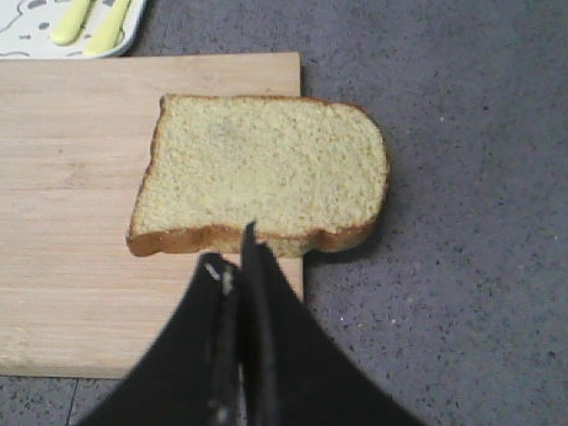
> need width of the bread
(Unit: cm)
13.9
